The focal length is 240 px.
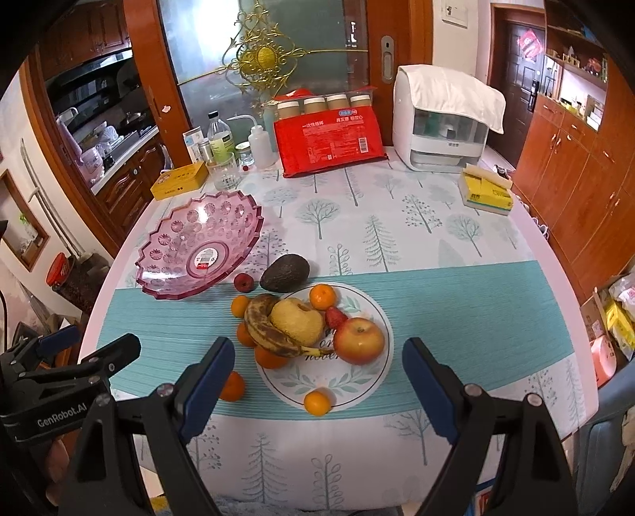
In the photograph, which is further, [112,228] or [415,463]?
[112,228]

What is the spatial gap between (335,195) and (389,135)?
345 millimetres

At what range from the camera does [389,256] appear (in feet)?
1.406

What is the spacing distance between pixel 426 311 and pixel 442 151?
0.439 meters

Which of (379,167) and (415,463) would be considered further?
(379,167)

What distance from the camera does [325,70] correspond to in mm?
541

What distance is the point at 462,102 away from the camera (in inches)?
15.50

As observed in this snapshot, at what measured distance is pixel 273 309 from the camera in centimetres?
32.2

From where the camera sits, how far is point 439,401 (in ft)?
0.250

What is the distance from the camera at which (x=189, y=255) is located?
471 millimetres

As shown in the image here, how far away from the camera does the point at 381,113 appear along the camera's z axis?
613mm

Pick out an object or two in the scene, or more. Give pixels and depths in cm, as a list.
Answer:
- red apple (358, 341): 28.5 cm
- counter (456, 246): 43.0 cm
- strawberry (335, 317): 33.6 cm
- dark avocado (284, 273): 36.8 cm
- small red fruit (243, 282): 38.9 cm
- white plate (356, 381): 30.6 cm

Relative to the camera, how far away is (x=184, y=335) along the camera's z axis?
364 mm

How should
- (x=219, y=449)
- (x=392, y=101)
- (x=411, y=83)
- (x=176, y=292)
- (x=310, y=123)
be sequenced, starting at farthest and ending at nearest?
1. (x=392, y=101)
2. (x=310, y=123)
3. (x=411, y=83)
4. (x=176, y=292)
5. (x=219, y=449)

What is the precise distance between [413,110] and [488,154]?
272.4 cm

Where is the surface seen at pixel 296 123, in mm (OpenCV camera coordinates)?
(-55, -367, 513)

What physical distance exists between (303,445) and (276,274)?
25.2 cm

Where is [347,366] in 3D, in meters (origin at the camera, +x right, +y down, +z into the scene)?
(0.040, 0.131, 0.320)
